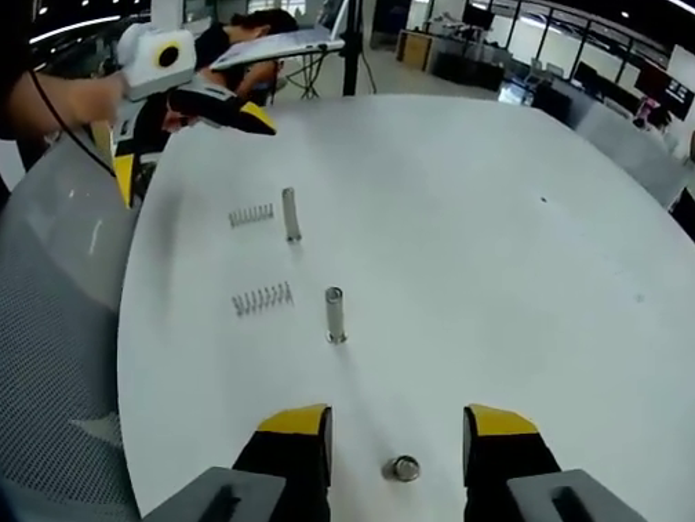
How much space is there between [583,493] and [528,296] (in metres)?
0.262

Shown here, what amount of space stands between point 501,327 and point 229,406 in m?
0.240

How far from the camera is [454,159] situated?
1.463 feet

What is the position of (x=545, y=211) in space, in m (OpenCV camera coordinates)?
(0.295, -0.081, 0.365)

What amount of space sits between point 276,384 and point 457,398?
5.42 inches

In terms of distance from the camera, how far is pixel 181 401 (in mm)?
186

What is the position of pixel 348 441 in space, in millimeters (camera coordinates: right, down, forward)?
(-3, 123, 174)

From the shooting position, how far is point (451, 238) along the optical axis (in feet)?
1.023

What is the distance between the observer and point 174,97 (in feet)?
0.787

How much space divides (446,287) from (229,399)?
0.702 ft

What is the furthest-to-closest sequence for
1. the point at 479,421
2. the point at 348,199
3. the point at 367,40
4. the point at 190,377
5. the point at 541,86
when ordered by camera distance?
the point at 367,40 → the point at 541,86 → the point at 348,199 → the point at 190,377 → the point at 479,421

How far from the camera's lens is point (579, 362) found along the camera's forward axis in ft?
0.667

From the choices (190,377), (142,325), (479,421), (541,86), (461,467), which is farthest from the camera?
(541,86)

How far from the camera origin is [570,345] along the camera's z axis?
0.710 ft

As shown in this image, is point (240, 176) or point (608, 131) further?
point (608, 131)

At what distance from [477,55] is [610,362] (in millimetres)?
5166

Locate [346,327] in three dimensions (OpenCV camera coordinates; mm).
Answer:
(-1, 55, 236)

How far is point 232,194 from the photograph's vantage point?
1.192 ft

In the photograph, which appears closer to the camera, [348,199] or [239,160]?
[348,199]

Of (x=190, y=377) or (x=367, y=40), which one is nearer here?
(x=190, y=377)

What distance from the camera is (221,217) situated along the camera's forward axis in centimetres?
33.2

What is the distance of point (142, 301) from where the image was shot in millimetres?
249

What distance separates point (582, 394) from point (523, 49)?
5.674 m
